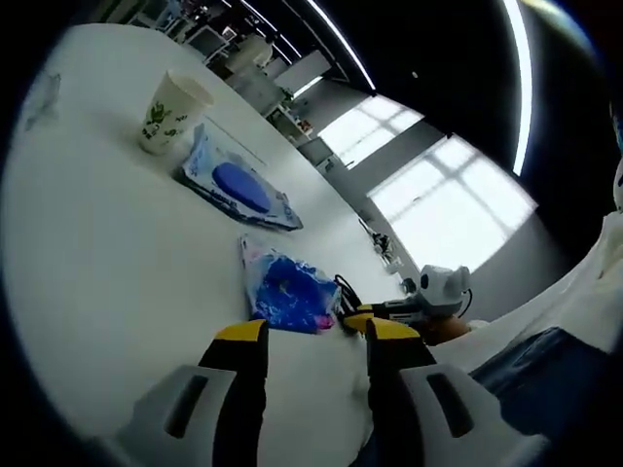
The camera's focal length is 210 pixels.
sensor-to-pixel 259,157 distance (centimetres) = 46.5
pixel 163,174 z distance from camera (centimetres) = 16.6
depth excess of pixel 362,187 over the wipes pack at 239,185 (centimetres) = 266.7
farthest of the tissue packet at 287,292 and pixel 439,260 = pixel 439,260
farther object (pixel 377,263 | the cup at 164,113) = pixel 377,263
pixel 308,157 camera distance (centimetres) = 295.8
